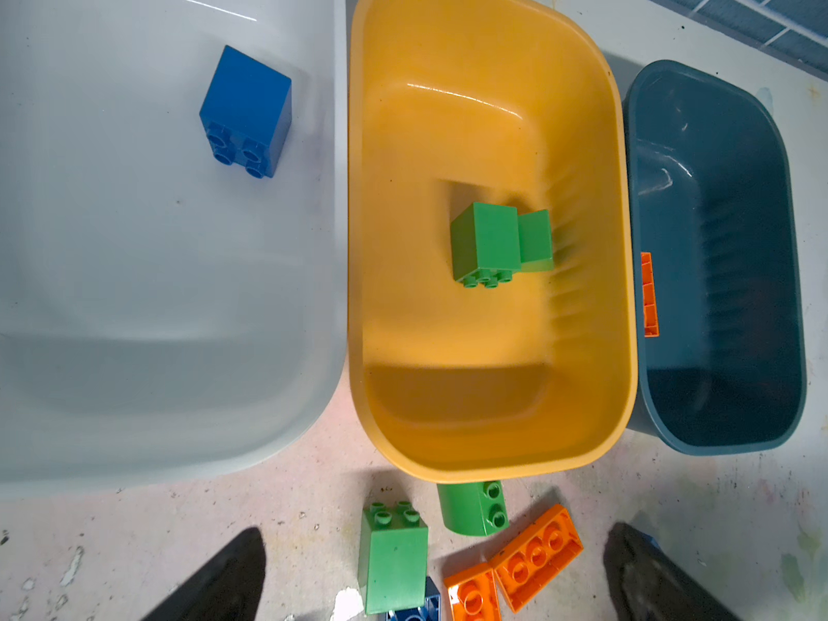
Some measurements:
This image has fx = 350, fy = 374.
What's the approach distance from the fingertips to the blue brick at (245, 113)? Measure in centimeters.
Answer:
13.6 centimeters ahead.
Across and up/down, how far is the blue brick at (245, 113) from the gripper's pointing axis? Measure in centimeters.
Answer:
The in-plane displacement from the gripper axis to the blue brick at (245, 113) amounts to 9.0 centimeters to the left and 10.1 centimeters up.
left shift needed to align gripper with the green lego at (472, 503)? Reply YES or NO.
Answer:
NO.
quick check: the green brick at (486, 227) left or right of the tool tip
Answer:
Right, no doubt.
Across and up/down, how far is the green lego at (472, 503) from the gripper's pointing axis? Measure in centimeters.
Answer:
Aligning the claw with the green lego at (472, 503) in the gripper frame takes 2.3 centimeters to the right and 8.6 centimeters down.
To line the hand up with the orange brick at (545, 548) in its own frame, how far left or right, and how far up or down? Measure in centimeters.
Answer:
You'd move 7.6 centimeters to the right and 13.8 centimeters down.
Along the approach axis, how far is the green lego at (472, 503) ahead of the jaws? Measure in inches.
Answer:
About 3.1 inches.
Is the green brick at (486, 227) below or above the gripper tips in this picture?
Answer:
The green brick at (486, 227) appears above the gripper tips in the picture.
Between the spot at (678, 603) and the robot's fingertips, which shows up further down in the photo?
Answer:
The spot at (678, 603) is further down in the photo.
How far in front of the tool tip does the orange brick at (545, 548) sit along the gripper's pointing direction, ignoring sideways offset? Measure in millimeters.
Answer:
About 87 millimeters along the axis.
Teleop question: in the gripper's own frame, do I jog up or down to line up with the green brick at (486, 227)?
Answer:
In the end effector's frame, pointing straight at the green brick at (486, 227) requires the gripper to move up.
